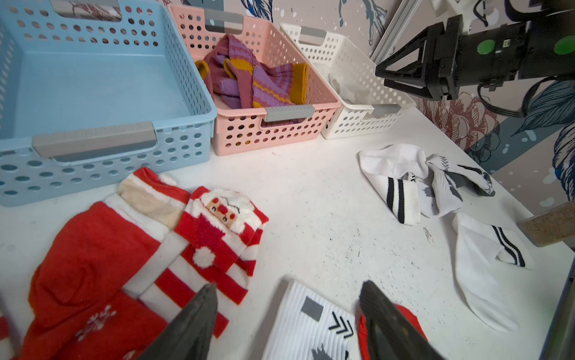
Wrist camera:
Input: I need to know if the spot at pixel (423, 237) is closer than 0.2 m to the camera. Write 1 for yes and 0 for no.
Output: 0
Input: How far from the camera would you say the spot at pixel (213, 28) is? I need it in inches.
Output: 16.3 in
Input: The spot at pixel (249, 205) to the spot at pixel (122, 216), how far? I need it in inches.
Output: 5.1 in
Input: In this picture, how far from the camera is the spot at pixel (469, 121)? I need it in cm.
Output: 59.1 cm
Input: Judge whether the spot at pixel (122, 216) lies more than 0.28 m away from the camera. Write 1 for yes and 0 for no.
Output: 0
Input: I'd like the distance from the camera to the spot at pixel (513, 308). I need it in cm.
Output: 29.8 cm
